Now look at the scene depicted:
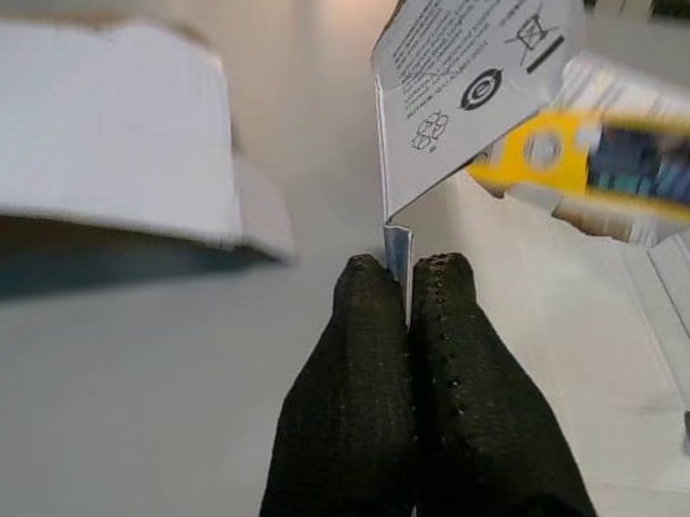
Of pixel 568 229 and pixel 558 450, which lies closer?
pixel 558 450

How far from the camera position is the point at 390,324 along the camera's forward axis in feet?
0.234

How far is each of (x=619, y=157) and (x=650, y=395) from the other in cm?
7.7

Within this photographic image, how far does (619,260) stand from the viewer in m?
0.178

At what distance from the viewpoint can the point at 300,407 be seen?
0.063 m

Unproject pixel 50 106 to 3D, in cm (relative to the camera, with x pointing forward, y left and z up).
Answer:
(18.1, 10.4, 5.4)

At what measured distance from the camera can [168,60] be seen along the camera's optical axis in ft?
0.735

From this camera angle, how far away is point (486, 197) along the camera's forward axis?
0.194 metres

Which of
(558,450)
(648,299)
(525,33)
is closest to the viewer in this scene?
(558,450)

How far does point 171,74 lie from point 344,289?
17.5 centimetres

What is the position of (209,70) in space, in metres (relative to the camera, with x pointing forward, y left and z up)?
(0.233, 0.063, 0.087)

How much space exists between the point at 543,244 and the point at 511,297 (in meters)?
0.028

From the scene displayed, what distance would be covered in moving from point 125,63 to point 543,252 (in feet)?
0.605

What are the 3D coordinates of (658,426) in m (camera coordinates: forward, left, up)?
(0.134, -0.084, -0.045)

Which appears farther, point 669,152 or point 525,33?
point 669,152

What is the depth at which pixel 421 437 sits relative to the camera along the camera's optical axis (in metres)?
0.063

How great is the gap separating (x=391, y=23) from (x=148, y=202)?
0.299 ft

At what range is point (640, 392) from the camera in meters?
0.141

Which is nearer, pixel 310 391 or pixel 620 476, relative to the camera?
pixel 310 391

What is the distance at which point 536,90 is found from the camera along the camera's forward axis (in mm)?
86

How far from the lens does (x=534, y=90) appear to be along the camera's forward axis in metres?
0.086

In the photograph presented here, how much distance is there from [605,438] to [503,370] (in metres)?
0.087

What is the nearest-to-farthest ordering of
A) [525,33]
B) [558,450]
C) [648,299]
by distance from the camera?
[558,450] < [525,33] < [648,299]
